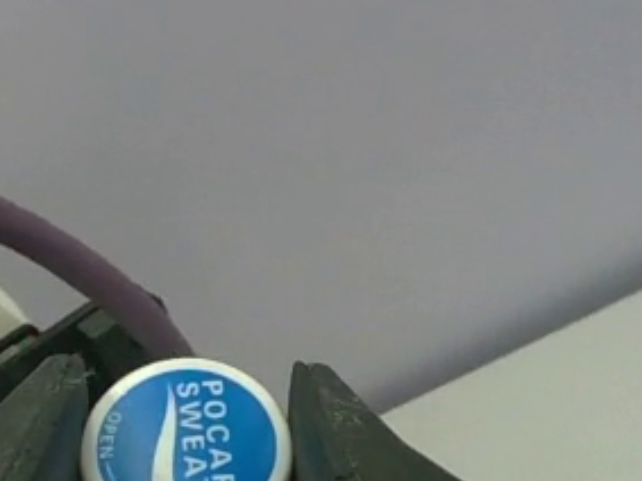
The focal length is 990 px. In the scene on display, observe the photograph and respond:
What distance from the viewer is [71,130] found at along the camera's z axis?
64.9 cm

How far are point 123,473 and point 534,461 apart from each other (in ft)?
2.217

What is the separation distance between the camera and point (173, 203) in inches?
27.62

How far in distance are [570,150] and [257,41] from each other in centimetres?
28.5

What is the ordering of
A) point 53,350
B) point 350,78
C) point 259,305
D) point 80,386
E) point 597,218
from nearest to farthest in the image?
point 80,386, point 53,350, point 350,78, point 259,305, point 597,218

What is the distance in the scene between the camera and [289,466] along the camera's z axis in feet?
0.428

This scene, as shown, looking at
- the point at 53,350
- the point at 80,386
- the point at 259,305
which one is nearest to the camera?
the point at 80,386

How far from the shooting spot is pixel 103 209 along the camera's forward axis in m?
0.683

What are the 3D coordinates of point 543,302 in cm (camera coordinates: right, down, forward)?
(18.8, 5.4, 87.4)

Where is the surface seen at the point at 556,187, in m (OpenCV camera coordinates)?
(0.187, -0.043, 0.823)

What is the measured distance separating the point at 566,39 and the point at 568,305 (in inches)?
9.46

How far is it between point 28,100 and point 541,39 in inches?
14.93

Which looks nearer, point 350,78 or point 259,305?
point 350,78

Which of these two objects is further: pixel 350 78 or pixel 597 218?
pixel 597 218

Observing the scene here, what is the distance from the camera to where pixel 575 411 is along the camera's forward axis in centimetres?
79.2

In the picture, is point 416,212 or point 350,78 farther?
point 416,212

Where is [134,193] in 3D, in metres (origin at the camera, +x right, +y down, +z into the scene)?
(-0.132, -0.033, 0.688)

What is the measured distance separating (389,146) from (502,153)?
99mm

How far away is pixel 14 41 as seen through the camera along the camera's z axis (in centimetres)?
61.1

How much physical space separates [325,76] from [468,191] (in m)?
0.163

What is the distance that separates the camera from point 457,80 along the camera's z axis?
74.6 centimetres

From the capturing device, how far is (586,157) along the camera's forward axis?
821 millimetres

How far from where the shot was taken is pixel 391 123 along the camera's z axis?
0.740 meters
